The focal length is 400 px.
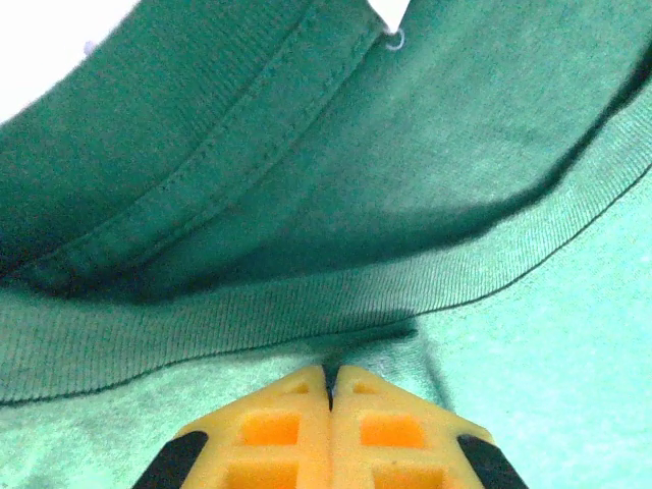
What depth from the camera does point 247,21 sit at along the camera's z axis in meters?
0.07

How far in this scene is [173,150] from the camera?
0.07 meters

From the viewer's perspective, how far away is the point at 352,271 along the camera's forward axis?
0.10m

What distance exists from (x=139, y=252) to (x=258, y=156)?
3.0 centimetres

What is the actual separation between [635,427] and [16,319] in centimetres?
24.1

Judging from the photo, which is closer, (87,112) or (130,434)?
(87,112)

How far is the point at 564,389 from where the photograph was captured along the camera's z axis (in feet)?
0.50

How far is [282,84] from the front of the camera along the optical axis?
0.229 ft

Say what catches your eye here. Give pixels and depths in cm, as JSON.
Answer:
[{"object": "green fabric", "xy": [508, 358], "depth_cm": 13.1}]

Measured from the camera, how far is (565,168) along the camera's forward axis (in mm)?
100

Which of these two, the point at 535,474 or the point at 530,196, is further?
the point at 535,474

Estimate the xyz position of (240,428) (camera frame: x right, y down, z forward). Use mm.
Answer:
(-14, 31, 67)

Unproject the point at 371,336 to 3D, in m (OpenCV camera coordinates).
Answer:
(0.012, 0.024, 0.105)

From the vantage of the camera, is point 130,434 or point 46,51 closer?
point 46,51

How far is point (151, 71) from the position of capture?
0.06 m

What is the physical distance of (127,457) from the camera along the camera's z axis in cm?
9.7

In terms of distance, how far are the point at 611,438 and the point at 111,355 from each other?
0.22 m
